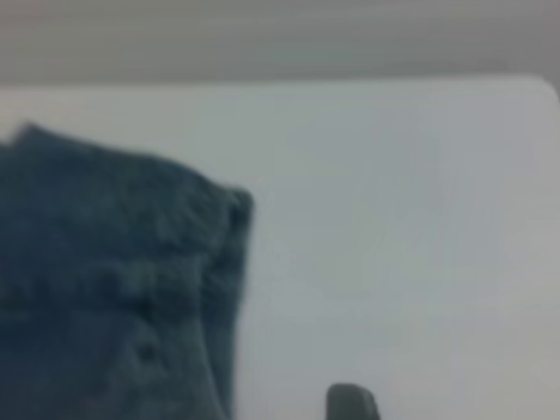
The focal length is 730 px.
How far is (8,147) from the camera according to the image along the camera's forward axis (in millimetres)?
698

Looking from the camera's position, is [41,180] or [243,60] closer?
[41,180]

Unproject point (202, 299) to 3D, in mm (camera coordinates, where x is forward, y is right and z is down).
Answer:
(579, -62, 72)

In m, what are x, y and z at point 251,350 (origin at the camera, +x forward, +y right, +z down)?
(0.554, -0.022, 0.108)

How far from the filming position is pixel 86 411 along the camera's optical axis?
0.517m

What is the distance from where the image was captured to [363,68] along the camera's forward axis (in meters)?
0.831

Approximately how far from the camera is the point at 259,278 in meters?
0.599

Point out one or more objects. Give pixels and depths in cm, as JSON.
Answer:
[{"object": "waistband", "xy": [227, 306], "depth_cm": 57.6}]

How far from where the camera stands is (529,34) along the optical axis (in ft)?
2.620

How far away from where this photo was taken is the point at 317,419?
51.5cm

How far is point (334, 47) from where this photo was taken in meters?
0.819

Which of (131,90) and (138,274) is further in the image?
(131,90)

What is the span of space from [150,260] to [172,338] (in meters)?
0.075

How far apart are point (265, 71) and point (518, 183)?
1.053 ft

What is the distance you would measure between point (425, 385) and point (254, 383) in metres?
0.125

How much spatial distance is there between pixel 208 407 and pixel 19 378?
0.145m

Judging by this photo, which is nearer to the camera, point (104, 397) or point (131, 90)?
point (104, 397)

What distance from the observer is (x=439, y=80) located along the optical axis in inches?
29.88
